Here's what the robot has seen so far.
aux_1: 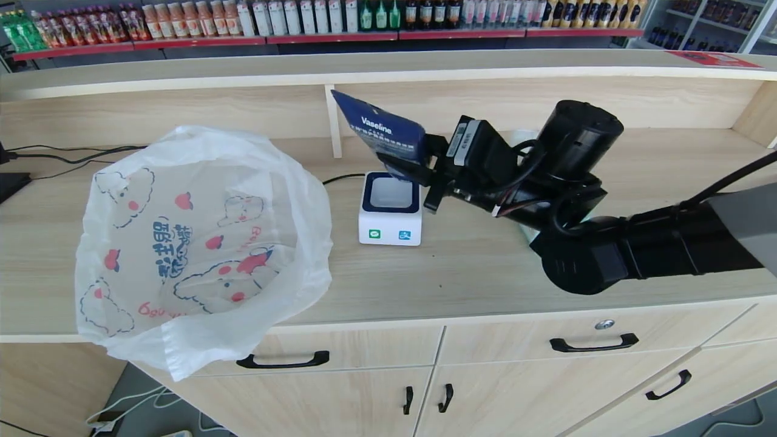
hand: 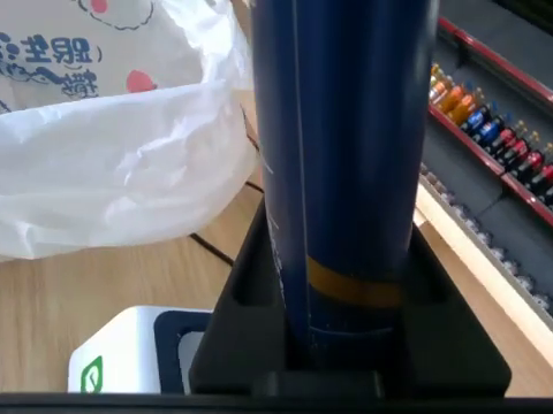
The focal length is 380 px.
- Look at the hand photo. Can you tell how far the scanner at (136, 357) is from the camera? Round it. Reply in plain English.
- The depth of the scanner at (136, 357) is 17 centimeters.
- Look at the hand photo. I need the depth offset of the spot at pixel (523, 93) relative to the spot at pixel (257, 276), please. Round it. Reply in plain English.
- The spot at pixel (523, 93) is farther from the camera than the spot at pixel (257, 276) by 182 centimeters.
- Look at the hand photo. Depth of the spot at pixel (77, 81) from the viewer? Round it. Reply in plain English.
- The camera sees the spot at pixel (77, 81) at a depth of 37 centimeters.
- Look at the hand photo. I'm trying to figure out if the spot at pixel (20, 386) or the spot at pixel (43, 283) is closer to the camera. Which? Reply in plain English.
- Comparing the spot at pixel (20, 386) with the spot at pixel (43, 283), the nearer to the camera is the spot at pixel (20, 386).
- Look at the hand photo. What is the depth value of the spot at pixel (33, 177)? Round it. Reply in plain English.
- Relative to the camera, the spot at pixel (33, 177) sits at a depth of 18 centimeters.
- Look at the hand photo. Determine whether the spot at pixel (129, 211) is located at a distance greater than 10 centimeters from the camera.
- Yes.
